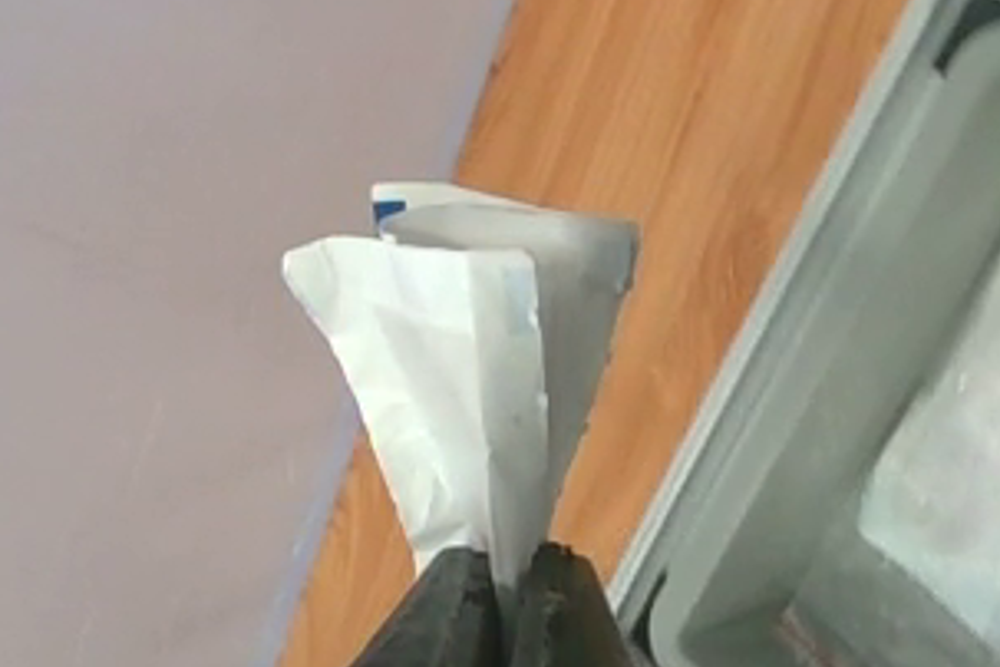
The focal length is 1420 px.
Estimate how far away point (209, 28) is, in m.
0.434
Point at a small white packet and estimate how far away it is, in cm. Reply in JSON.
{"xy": [463, 308], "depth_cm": 13.7}
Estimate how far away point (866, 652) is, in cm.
28.5
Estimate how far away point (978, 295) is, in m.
0.264
